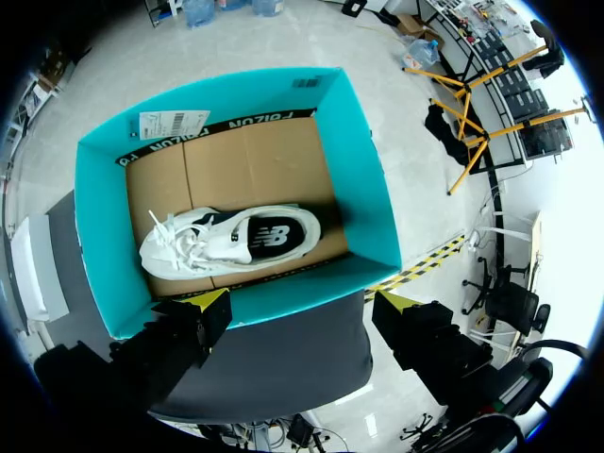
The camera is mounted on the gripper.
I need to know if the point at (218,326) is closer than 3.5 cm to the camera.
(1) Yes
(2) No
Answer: 2
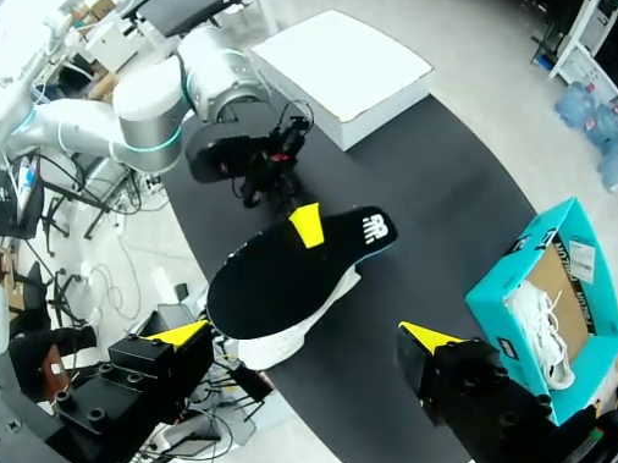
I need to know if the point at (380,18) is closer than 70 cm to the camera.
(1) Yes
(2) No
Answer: 2
